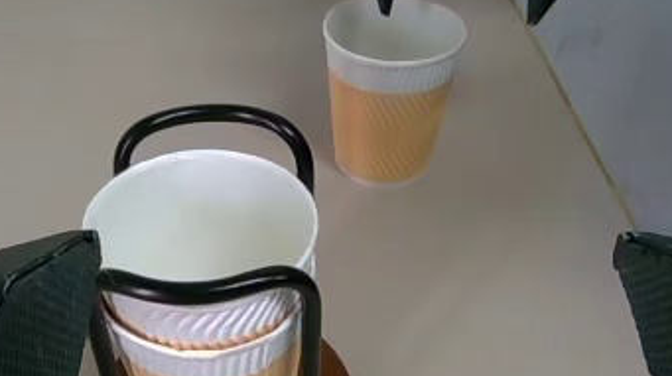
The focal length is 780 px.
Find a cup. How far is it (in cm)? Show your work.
Position in the image: (379, 95)
Edges: (330, 90), (448, 90)
Span in the image = 448 - 330 = 118 px
Actual span ≈ 5.8 cm
Distance from the camera = focal length × actual span / span in the image = 780 × 5.8 / 118 = 38.3 cm
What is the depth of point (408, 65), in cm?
36.4
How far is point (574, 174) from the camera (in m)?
0.420
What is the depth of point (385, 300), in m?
0.356
